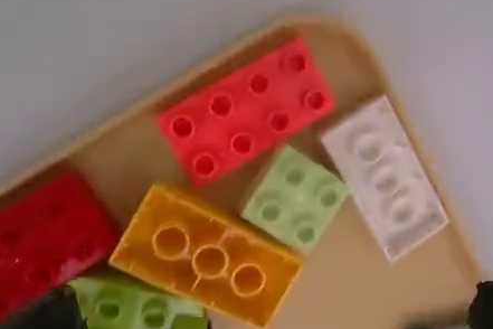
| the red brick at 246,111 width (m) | 0.03 |
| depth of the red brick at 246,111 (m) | 0.17 |
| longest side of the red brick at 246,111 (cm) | 6 |
